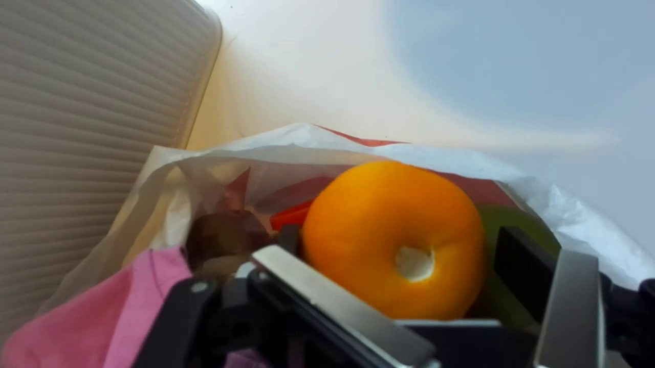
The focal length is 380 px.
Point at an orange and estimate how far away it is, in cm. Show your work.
Location: (378, 220)
Endpoints: (326, 188), (480, 289)
Apparent size = √((480 - 326)² + (289 - 188)²) = 184 px
Real size ≈ 7.0 cm
Distance from the camera = focal length × real size / apparent size = 380 × 7.0 / 184 = 14.5 cm
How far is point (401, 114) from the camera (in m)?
0.24
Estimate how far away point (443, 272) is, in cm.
13.5
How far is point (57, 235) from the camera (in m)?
0.18
